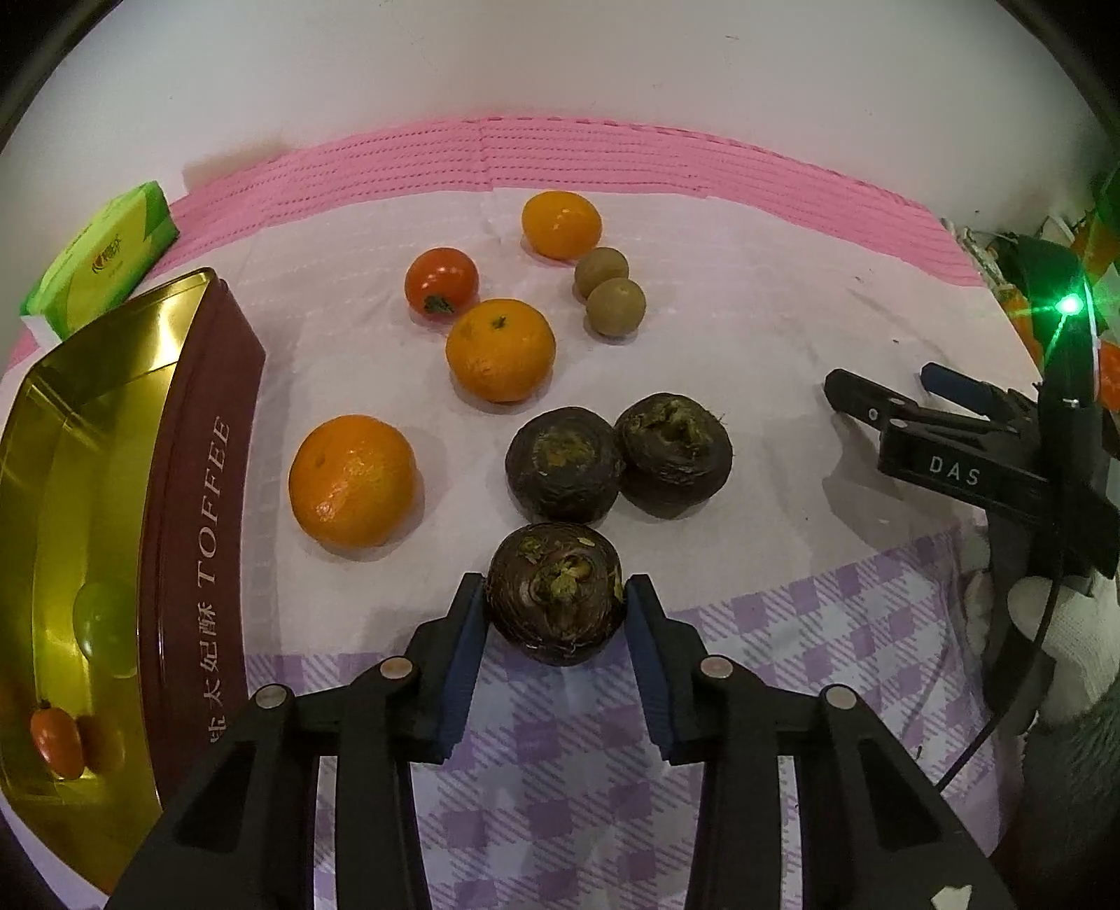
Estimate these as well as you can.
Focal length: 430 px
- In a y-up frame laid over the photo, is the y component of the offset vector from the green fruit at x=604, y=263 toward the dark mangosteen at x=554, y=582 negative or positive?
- negative
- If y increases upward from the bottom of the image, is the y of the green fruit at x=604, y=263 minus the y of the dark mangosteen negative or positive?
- positive
